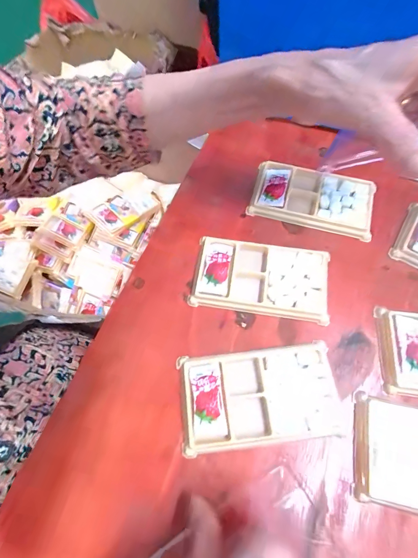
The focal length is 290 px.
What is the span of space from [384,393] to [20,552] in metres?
0.320

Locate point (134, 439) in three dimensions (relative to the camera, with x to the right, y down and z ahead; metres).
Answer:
(-0.063, 0.135, 0.247)

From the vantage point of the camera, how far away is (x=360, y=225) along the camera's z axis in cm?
32.2

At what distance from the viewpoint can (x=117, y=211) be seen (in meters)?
0.573

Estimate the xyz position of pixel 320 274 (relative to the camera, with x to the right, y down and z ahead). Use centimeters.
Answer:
(11.2, -0.4, 29.5)

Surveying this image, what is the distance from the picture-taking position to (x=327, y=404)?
0.819 feet

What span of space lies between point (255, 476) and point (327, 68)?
294 mm

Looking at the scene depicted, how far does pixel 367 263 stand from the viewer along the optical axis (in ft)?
1.028

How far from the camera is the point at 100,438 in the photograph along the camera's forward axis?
0.250m

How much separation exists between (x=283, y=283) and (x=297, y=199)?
0.364ft

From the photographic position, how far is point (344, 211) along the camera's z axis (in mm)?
328

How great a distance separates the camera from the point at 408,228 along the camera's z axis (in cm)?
32.1

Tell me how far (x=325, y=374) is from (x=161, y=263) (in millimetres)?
194

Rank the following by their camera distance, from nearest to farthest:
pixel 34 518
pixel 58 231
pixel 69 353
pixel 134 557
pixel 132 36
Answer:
pixel 134 557, pixel 34 518, pixel 69 353, pixel 58 231, pixel 132 36

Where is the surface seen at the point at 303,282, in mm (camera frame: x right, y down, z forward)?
(95, 4, 295)

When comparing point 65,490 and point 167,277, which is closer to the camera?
point 65,490

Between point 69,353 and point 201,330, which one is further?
point 69,353

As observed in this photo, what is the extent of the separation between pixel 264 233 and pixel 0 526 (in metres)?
0.352

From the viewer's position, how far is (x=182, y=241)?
13.00 inches

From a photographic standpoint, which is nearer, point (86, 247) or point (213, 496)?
point (213, 496)

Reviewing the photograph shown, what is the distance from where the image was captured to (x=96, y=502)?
8.95 inches

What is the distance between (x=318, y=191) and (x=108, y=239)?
38.9 cm

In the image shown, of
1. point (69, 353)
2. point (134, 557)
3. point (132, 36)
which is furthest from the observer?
point (132, 36)
